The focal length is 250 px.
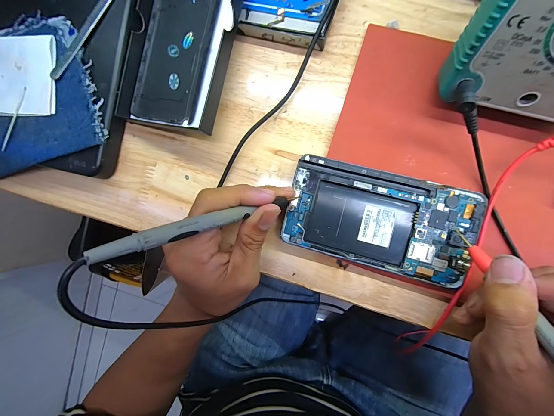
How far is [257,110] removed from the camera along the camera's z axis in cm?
22.7

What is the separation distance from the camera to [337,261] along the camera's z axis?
0.725 feet

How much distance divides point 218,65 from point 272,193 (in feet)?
0.371

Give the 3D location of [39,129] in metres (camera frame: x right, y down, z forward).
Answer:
(-0.222, -0.073, 0.233)

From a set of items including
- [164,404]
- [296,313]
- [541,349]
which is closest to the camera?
[541,349]

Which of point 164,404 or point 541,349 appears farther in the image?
point 164,404

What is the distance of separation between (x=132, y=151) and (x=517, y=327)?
32.1 centimetres

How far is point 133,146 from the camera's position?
0.248m

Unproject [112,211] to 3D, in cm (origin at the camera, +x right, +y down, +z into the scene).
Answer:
(-16.8, 0.4, 25.4)

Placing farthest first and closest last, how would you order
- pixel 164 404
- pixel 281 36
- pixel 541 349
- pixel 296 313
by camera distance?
pixel 296 313
pixel 164 404
pixel 281 36
pixel 541 349

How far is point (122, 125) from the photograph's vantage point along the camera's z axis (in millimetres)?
243

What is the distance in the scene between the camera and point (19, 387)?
924 mm

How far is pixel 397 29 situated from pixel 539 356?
0.242 metres

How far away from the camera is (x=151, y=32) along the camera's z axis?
0.773 feet

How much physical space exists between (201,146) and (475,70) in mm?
215

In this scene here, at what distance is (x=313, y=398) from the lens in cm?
32.8

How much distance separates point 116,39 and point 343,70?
8.04 inches

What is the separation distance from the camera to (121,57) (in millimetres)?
227

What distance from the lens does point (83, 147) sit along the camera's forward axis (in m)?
0.227

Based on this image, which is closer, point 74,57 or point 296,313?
point 74,57

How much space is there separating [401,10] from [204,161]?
214mm

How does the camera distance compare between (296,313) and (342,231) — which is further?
(296,313)

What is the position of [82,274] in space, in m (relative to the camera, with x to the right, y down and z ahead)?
(-0.785, 0.270, 1.008)
